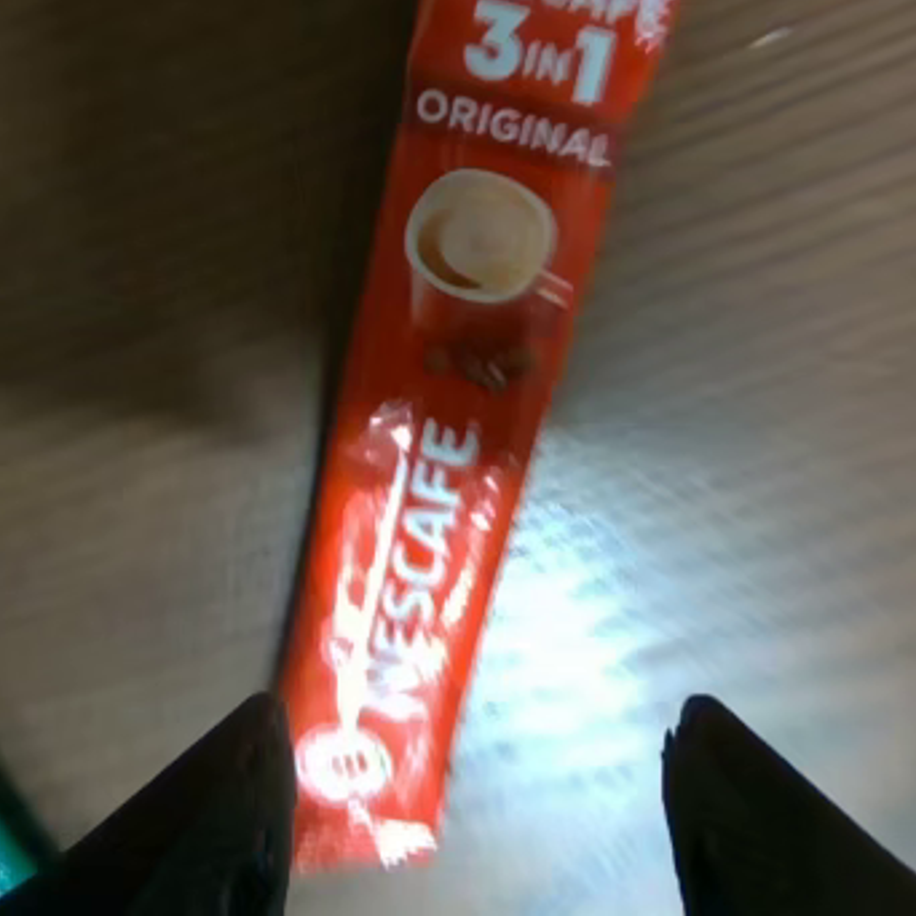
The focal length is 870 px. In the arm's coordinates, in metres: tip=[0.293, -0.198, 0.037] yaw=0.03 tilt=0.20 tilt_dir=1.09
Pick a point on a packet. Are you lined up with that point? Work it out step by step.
Packet: at (539, 33)
Going straight down, the gripper lands at: (444, 604)
Offset right in the image ~ 0.011 m
Offset up in the image ~ 0.077 m
Image right, in the arm's axes = (cos(yaw), sin(yaw)) = (cos(0.03), sin(0.03)) = (1.000, 0.030)
Image up, in the arm's axes = (-sin(yaw), cos(yaw)) = (-0.030, 1.000)
Move = offset right * image right + offset up * image up = 0.011 * (1.000, 0.030) + 0.077 * (-0.030, 1.000) = (0.009, 0.077) m
Goal = tip + move = (0.293, -0.198) + (0.009, 0.077) = (0.302, -0.121) m
Length of the move = sqrt(0.009**2 + 0.077**2) = 0.078 m
Lined up (within 0.02 m)? 0.078 >= 0.02, so no
